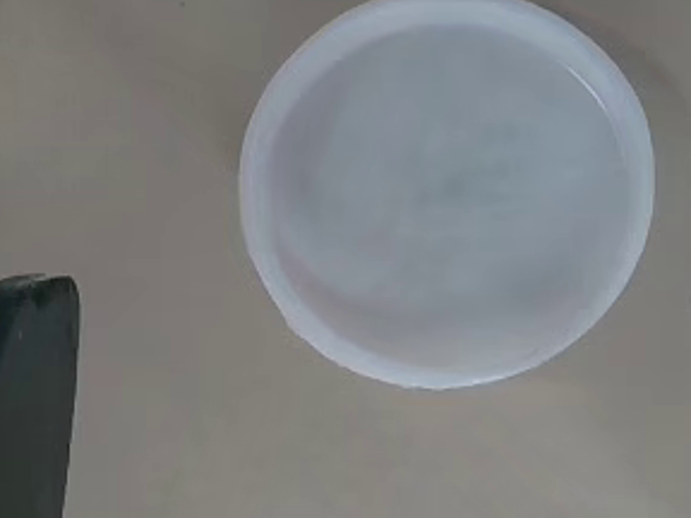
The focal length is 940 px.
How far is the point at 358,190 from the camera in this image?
6.58 inches

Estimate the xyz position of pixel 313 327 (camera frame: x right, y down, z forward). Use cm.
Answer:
(-0.6, 1.1, 16.0)

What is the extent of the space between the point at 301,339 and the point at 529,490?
4.5 cm

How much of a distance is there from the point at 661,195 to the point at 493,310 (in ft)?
0.110

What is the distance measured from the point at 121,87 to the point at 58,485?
107 millimetres

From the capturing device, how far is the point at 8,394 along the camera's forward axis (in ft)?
0.245

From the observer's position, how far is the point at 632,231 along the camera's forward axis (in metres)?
0.154

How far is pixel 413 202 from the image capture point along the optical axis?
0.539ft

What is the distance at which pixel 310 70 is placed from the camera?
0.171 meters

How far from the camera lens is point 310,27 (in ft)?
0.579

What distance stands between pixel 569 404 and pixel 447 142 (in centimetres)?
4.8

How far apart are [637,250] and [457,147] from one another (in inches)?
1.35

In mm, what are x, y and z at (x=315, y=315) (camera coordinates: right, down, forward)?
(-5, 10, 162)

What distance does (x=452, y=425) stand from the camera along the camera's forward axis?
6.16 inches

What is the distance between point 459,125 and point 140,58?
0.208 ft

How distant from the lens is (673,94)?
0.162 m

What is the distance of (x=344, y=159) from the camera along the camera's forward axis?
169mm

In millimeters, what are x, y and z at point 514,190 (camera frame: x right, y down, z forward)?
(28, -12, 160)
